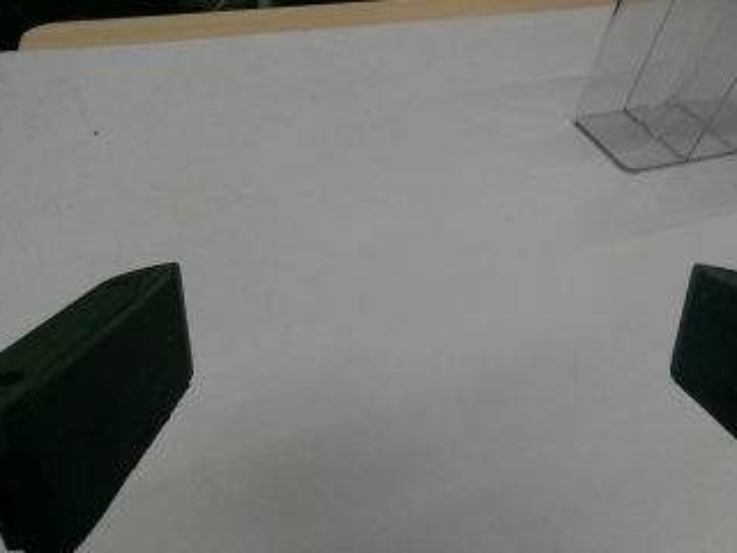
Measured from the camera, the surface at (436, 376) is 0.189 metres away.
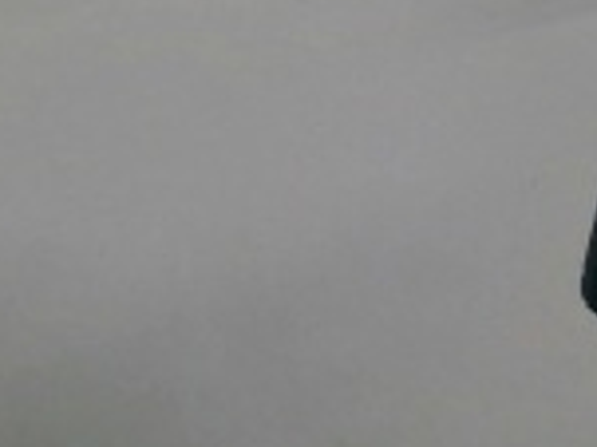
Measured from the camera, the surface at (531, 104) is 0.245 metres away.
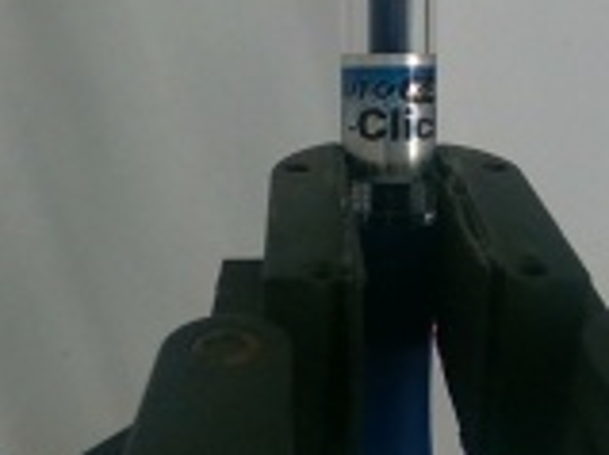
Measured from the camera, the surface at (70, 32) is 0.158 metres away.
